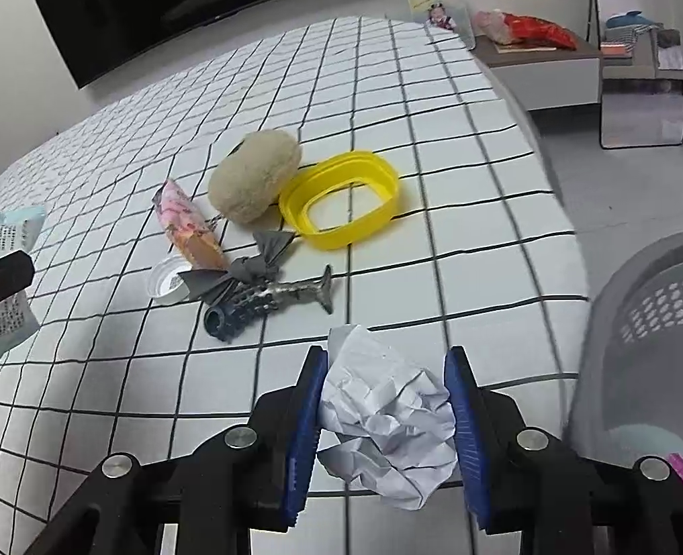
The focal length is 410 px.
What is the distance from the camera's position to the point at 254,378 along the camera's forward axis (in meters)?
0.20

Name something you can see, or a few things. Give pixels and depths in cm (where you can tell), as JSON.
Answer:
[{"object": "small white round lid", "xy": [170, 278]}, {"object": "dark toothed hair clip", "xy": [262, 309], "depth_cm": 21.9}, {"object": "grey bow", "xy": [249, 265], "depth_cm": 22.8}]

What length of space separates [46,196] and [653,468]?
69.4 centimetres

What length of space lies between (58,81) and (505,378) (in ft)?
6.66

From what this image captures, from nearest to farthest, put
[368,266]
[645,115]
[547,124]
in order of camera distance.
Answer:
1. [368,266]
2. [645,115]
3. [547,124]

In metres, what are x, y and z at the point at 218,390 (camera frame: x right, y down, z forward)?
(-0.064, 0.057, 0.200)

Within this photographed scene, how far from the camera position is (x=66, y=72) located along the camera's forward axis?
134.4cm

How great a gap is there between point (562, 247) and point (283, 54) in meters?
0.52

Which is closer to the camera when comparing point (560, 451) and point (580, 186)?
point (560, 451)

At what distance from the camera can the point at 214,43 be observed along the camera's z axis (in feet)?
4.33

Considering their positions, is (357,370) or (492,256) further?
(492,256)

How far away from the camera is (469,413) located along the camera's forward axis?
0.09 m

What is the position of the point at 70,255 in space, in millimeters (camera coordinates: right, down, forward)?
(-273, -20, 349)

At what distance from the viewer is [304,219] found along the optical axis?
0.26m

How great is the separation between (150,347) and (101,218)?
0.711 feet

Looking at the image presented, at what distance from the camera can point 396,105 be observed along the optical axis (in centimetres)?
33.8

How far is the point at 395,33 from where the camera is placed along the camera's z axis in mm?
483

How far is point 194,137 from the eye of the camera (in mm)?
423
